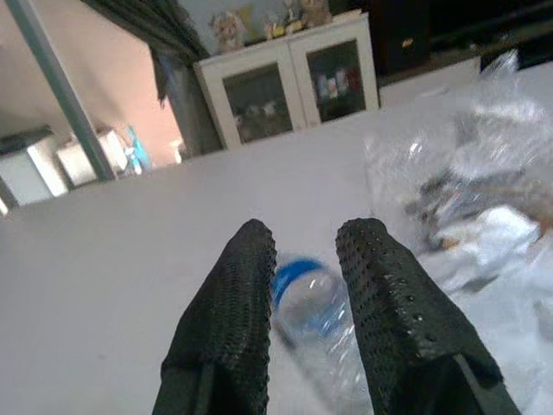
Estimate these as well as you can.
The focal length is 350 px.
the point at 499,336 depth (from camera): 0.198 metres
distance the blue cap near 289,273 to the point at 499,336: 0.129 metres
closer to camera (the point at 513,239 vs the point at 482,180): the point at 513,239
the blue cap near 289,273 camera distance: 0.241 metres
